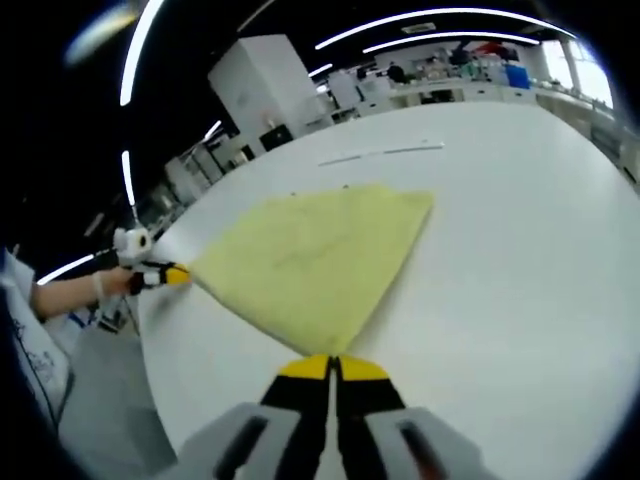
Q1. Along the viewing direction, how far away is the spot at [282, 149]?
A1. 97.5 cm

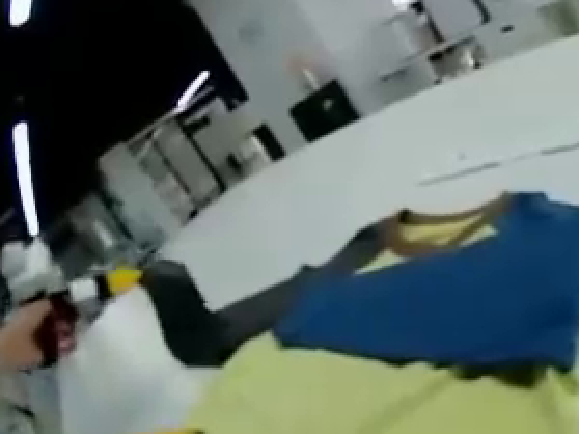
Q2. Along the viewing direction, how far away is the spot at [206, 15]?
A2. 323.5 cm

